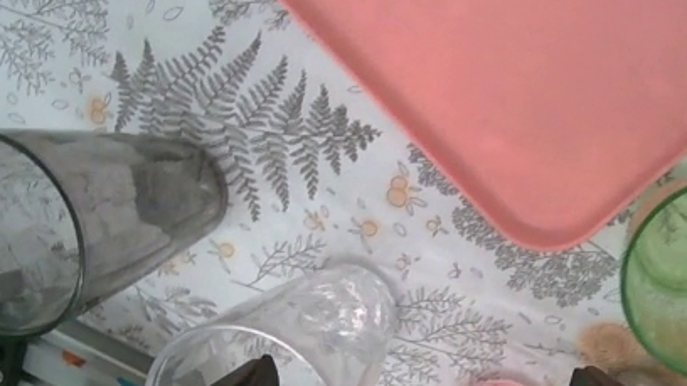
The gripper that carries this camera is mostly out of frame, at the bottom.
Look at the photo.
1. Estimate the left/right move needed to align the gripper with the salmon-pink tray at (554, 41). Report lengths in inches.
right: 2.4 inches
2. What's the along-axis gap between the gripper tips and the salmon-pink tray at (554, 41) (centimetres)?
21.9 centimetres
